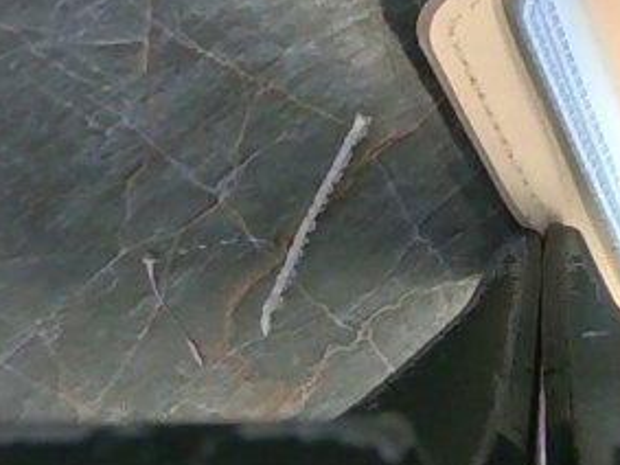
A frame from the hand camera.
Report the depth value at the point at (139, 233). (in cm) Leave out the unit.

12.8

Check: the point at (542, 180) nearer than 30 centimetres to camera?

yes

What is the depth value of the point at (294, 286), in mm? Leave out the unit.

140

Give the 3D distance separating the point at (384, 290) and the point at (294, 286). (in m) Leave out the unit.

0.014

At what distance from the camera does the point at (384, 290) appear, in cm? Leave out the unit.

14.5

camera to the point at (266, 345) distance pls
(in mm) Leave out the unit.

143

